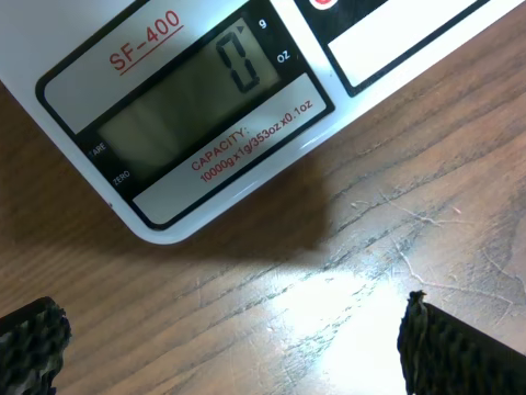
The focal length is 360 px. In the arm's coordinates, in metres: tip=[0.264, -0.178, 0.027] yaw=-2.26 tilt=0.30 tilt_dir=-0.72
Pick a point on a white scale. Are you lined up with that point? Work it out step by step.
White scale: at (183, 92)
Spot straight below the gripper: (232, 272)
Offset right in the image ≈ -0.015 m
Offset up in the image ≈ 0.062 m
Image right, in the arm's axes = (cos(yaw), sin(yaw)) = (cos(-2.26), sin(-2.26)) = (-0.636, -0.772)
Image up, in the arm's axes = (-sin(yaw), cos(yaw)) = (0.772, -0.636)
Move = offset right × image right + offset up × image up = -0.015 × (-0.636, -0.772) + 0.062 × (0.772, -0.636) = (0.057, -0.028) m
New position = tip + move = (0.264, -0.178) + (0.057, -0.028) = (0.321, -0.206) m
Distance to move = √(0.057² + (-0.028)²) = 0.064 m
Lined up (within 0.02 m)? 0.064 ≥ 0.02, so no
